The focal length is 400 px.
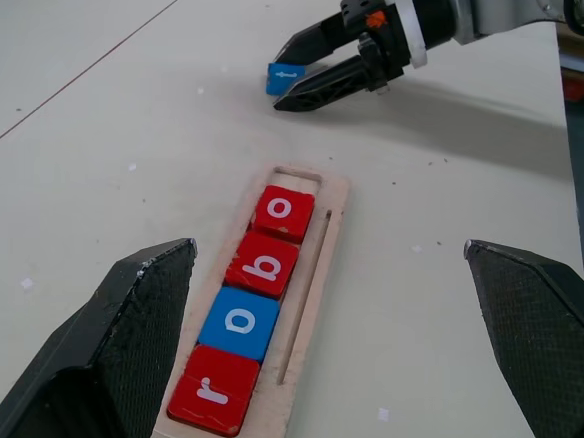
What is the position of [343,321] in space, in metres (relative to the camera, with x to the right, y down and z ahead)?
(0.026, 0.052, 0.198)

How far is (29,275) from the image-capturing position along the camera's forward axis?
205 millimetres

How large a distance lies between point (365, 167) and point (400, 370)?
0.446ft

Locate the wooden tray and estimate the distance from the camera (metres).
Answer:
(328, 237), 0.225 metres

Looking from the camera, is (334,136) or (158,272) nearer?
(158,272)

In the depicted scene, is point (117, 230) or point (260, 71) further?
point (260, 71)

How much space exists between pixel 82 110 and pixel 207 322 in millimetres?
199

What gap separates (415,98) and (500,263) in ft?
0.868

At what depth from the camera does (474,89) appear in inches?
13.23

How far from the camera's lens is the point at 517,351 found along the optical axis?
7.8 cm

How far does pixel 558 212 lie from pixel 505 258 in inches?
8.39

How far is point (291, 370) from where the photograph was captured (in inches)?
6.97

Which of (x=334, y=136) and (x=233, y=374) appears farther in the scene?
(x=334, y=136)

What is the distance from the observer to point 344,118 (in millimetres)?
299

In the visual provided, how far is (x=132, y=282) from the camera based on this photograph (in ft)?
0.233

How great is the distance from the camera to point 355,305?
0.204m

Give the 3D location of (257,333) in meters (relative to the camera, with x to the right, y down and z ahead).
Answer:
(-0.016, 0.053, 0.183)

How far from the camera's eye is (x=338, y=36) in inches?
12.03
